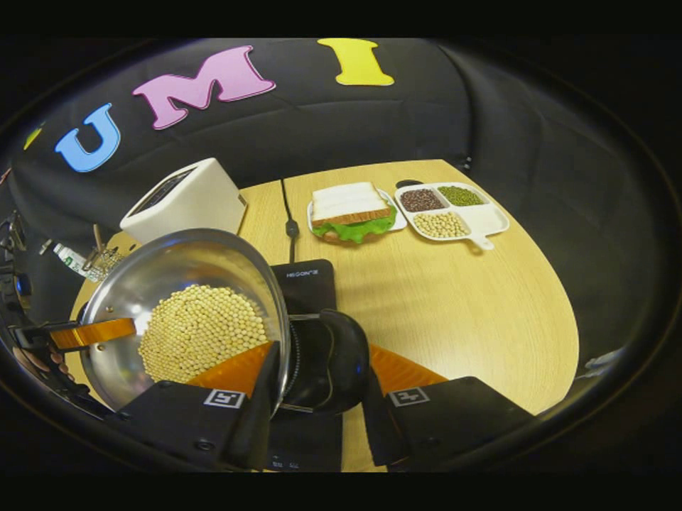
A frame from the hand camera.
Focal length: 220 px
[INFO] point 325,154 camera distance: 54.3 centimeters
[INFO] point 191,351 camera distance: 14.7 centimeters
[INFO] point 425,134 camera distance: 49.7 centimeters
